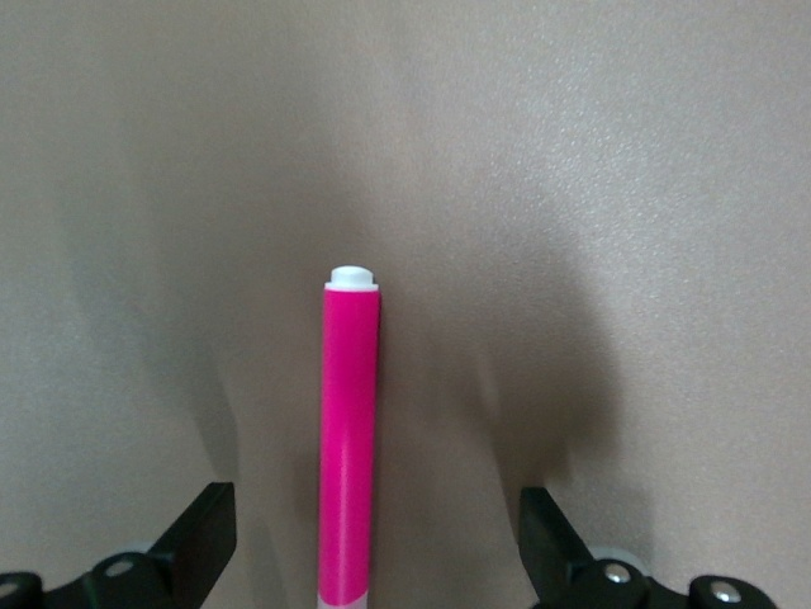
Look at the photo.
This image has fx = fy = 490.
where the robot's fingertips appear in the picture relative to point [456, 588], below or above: Above.
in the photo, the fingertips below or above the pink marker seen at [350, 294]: Below.
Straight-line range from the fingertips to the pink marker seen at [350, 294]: 0.076 m.
